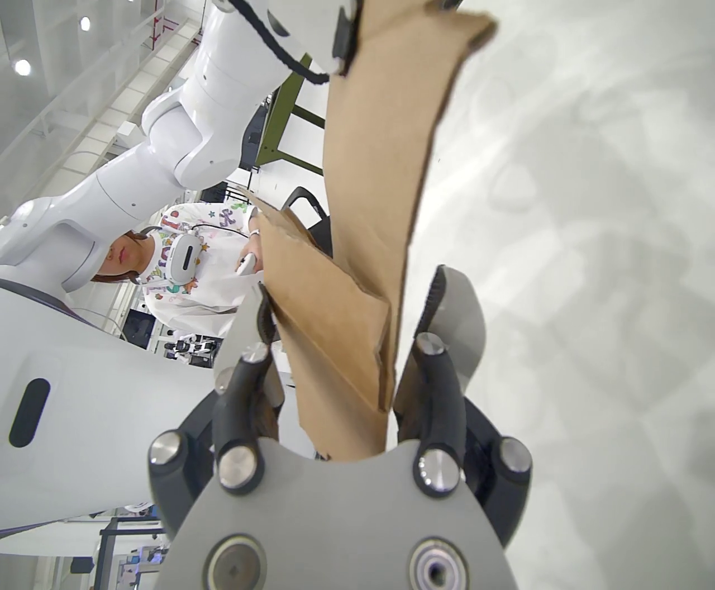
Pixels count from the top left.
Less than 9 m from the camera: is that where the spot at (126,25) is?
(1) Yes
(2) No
(1) Yes
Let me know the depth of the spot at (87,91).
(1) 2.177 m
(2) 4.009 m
(2) 4.009 m
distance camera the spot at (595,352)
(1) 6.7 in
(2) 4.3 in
(1) 6.7 in
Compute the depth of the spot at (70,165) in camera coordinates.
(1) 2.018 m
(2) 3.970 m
(2) 3.970 m
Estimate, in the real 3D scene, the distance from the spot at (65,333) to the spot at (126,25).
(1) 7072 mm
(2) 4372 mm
(1) 7072 mm
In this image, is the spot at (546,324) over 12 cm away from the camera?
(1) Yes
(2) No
(1) Yes
